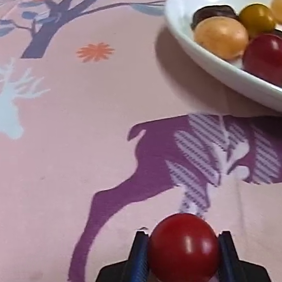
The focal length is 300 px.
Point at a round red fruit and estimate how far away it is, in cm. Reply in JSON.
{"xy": [184, 266], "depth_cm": 10.5}
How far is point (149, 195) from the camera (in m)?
0.155
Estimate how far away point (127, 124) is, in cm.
18.6
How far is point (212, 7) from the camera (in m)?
0.248
